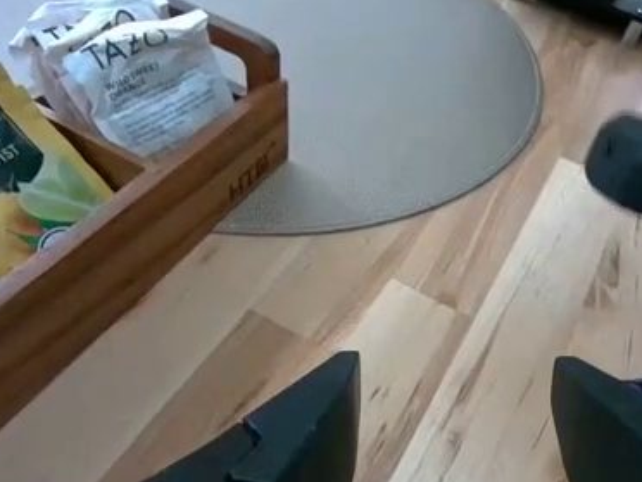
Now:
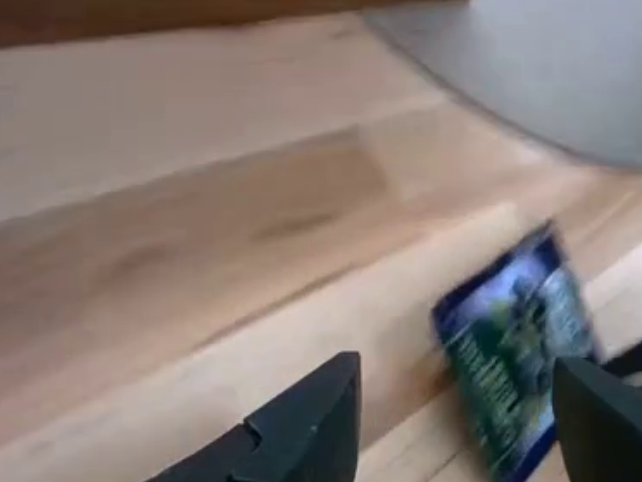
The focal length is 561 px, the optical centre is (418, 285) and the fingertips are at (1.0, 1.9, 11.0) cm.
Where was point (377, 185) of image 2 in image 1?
[285, 338]
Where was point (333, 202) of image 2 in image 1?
[260, 373]
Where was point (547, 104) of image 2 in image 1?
[393, 186]
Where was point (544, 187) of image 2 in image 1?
[416, 244]
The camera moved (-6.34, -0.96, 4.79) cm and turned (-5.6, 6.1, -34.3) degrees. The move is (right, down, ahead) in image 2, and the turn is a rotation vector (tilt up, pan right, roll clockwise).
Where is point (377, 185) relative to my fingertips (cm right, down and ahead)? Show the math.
In image 1: (285, 338)
Lens distortion: small
With the camera's turn undone = (285, 338) rotated by (5.6, -6.1, 34.3) degrees = (232, 182)
Shift in x = 232 - 377 = -145 px
Pixels from centre = 232 - 418 = -186 px
Depth = (focal length * move right - pixels from centre * move ahead) / shift = (561 * (-6.34) - (-186) * 4.79) / (-145) = (-3556.74 - (-890.94)) / (-145) = -2665.8 / (-145) = 18.4 cm
Right of the camera = (x - centre x) * depth / focal length = (377 - 418) * 18.4 / 561 = -1.3 cm
Down from the camera = (y - centre y) * depth / focal length = (185 - 285) * 18.4 / 561 = -3.3 cm
Offset = (right, down, depth) - fingertips = (-1.3, -3.3, 18.4) - (1.0, 1.9, 11.0) = (-2.3, -5.2, 7.4) cm
Between the fingers? no
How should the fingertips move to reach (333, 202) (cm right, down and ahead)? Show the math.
In image 1: (260, 373)
Lens distortion: small
With the camera's turn undone = (260, 373) rotated by (5.6, -6.1, 34.3) degrees = (190, 197)
Shift in x = 190 - 333 = -143 px
Pixels from centre = 190 - 418 = -228 px
Depth = (focal length * move right - pixels from centre * move ahead) / shift = (561 * (-6.34) - (-228) * 4.79) / (-143) = (-3556.74 - (-1092.12)) / (-143) = -2464.62 / (-143) = 17.2 cm
Right of the camera = (x - centre x) * depth / focal length = (333 - 418) * 17.2 / 561 = -2.6 cm
Down from the camera = (y - centre y) * depth / focal length = (202 - 285) * 17.2 / 561 = -2.5 cm
Offset = (right, down, depth) - fingertips = (-2.6, -2.5, 17.2) - (1.0, 1.9, 11.0) = (-3.6, -4.4, 6.2) cm
Between the fingers? no
